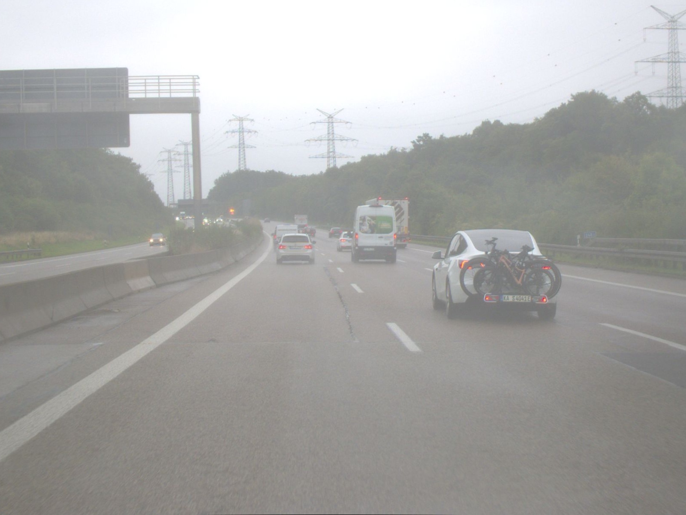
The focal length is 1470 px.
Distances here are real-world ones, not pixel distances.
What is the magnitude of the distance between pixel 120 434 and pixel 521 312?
42.8 ft

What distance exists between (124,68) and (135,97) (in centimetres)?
138

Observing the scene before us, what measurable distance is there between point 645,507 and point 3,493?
372 centimetres

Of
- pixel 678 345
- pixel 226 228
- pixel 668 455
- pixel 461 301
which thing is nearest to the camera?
pixel 668 455

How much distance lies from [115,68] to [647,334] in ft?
153

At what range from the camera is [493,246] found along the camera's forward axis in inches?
949

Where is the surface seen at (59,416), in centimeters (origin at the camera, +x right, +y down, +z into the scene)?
(-239, 133, 1238)

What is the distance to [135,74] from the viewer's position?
2583 inches

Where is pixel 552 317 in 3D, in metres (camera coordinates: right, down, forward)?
(3.31, 0.94, 23.27)

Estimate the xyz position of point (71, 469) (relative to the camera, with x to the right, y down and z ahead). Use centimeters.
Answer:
(-177, 138, 960)

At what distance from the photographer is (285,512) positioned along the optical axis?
814 centimetres

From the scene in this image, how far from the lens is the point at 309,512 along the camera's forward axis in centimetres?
813

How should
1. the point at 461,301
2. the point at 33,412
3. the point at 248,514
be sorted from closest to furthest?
the point at 248,514 → the point at 33,412 → the point at 461,301

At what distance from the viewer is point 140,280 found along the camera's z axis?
3713 centimetres

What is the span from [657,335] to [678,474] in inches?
513

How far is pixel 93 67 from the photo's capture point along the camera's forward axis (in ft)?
214

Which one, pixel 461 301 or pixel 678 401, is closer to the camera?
pixel 678 401

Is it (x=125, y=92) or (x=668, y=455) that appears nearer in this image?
(x=668, y=455)

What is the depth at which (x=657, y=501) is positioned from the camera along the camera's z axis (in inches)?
332

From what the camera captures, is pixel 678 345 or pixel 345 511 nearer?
pixel 345 511

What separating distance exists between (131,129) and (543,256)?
4372 cm

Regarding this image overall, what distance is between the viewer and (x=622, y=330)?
2363 centimetres

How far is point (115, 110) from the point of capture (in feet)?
210
